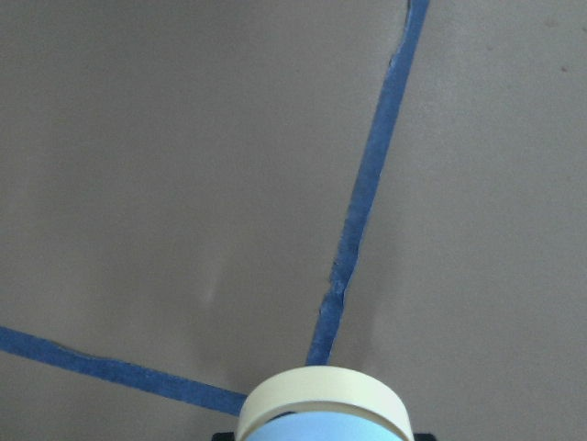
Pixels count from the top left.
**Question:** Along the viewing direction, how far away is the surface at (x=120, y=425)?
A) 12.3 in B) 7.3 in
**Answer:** B)

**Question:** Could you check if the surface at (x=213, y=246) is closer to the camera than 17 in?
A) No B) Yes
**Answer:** B)

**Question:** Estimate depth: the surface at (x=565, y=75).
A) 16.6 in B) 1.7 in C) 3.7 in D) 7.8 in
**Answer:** D)

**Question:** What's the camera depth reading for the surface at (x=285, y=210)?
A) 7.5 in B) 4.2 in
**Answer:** A)

